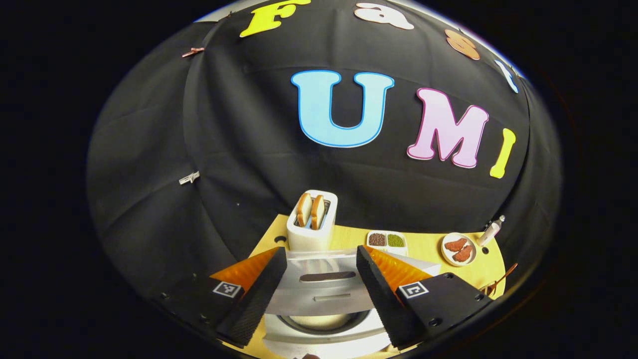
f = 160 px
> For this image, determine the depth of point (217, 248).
731 mm.
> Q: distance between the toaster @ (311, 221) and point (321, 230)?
40 mm.
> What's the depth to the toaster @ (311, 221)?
447 mm.
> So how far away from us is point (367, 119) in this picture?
460 mm.
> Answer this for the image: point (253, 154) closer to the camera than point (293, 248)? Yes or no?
No.
